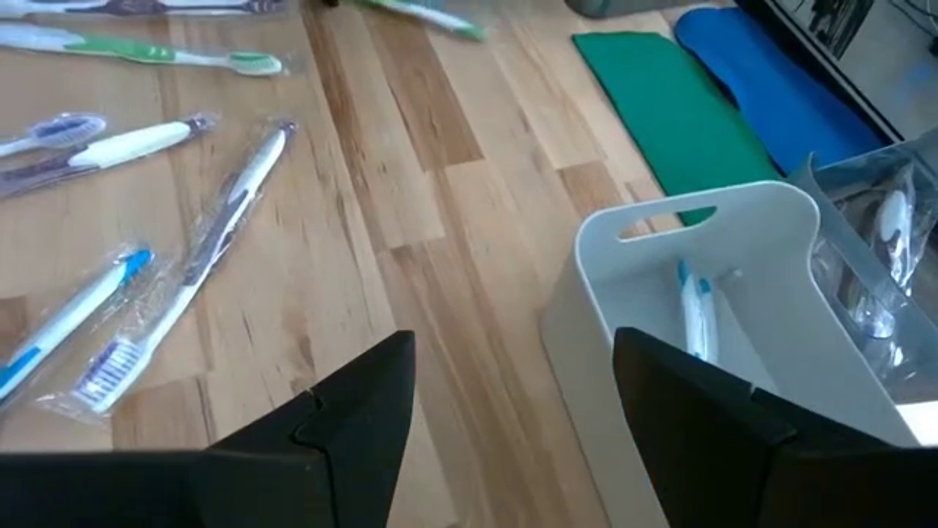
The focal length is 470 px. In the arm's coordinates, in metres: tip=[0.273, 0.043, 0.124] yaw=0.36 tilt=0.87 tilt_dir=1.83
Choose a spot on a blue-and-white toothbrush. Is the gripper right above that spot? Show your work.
Blue-and-white toothbrush: at (56, 329)
Going straight down, the gripper lands at: (468, 438)
Offset right in the image: about -0.188 m
Offset up in the image: about 0.040 m
Image right, in the arm's axes = (cos(yaw), sin(yaw)) = (cos(0.36), sin(0.36)) = (0.936, 0.352)
Image up, in the arm's axes = (-sin(yaw), cos(yaw)) = (-0.352, 0.936)
Move = offset right * image right + offset up * image up = -0.188 * (0.936, 0.352) + 0.040 * (-0.352, 0.936) = (-0.190, -0.029) m
New position = tip + move = (0.273, 0.043) + (-0.190, -0.029) = (0.083, 0.014) m
Length of the move = sqrt((-0.190)^2 + (-0.029)^2) = 0.192 m
Lined up (within 0.02 m)? 0.192 >= 0.02, so no
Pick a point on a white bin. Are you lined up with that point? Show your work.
White bin: at (786, 346)
Going straight down, the gripper lands at: (468, 438)
Offset right in the image: about 0.173 m
Offset up in the image: about 0.048 m
Image right, in the arm's axes = (cos(yaw), sin(yaw)) = (cos(0.36), sin(0.36)) = (0.936, 0.352)
Image up, in the arm's axes = (-sin(yaw), cos(yaw)) = (-0.352, 0.936)
Move = offset right * image right + offset up * image up = 0.173 * (0.936, 0.352) + 0.048 * (-0.352, 0.936) = (0.145, 0.106) m
New position = tip + move = (0.273, 0.043) + (0.145, 0.106) = (0.418, 0.149) m
Length of the move = sqrt(0.145^2 + 0.106^2) = 0.180 m
Lined up (within 0.02 m)? 0.180 >= 0.02, so no
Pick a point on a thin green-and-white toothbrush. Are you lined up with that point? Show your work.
Thin green-and-white toothbrush: at (450, 22)
Going straight down, the gripper lands at: (468, 438)
Offset right in the image: about -0.017 m
Offset up in the image: about 0.307 m
Image right, in the arm's axes = (cos(yaw), sin(yaw)) = (cos(0.36), sin(0.36)) = (0.936, 0.352)
Image up, in the arm's axes = (-sin(yaw), cos(yaw)) = (-0.352, 0.936)
Move = offset right * image right + offset up * image up = -0.017 * (0.936, 0.352) + 0.307 * (-0.352, 0.936) = (-0.124, 0.281) m
New position = tip + move = (0.273, 0.043) + (-0.124, 0.281) = (0.149, 0.324) m
Length of the move = sqrt((-0.124)^2 + 0.281^2) = 0.307 m
Lined up (within 0.02 m)? 0.307 >= 0.02, so no
